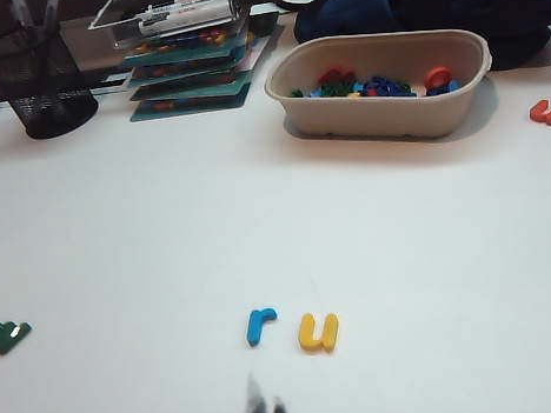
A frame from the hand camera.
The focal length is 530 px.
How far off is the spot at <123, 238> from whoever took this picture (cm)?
44.5 cm.
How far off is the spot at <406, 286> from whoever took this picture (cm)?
33.3 cm.
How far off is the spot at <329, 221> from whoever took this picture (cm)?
39.6 cm.
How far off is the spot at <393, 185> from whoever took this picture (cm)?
40.8 cm.
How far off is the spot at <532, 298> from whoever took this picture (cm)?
30.3 cm.
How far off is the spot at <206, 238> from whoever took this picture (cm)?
41.9 cm.
